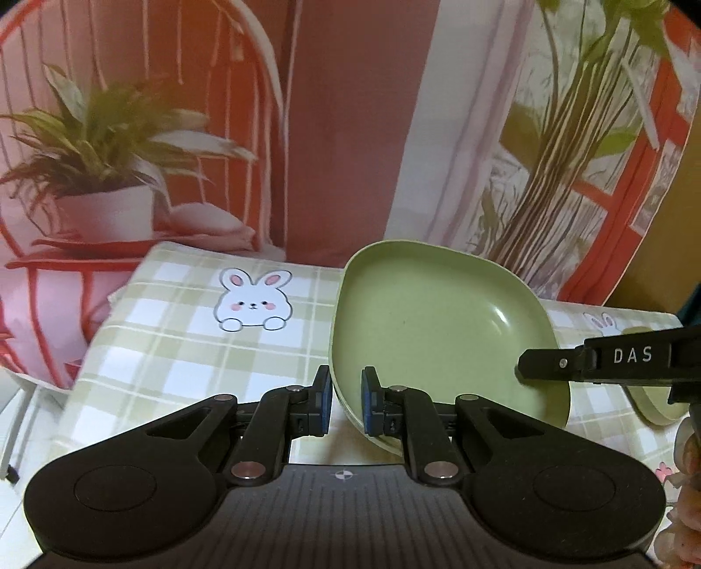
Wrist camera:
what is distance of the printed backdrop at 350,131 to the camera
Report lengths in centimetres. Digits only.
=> 27.2
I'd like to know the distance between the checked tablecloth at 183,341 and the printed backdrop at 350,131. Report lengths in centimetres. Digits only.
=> 23.8
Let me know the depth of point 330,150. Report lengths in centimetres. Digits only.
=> 28.8
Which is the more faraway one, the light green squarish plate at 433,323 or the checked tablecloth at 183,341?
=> checked tablecloth
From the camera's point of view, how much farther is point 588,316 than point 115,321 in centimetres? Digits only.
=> 10.7
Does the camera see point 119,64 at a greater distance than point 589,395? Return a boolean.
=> False
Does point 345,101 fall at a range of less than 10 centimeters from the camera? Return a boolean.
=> False
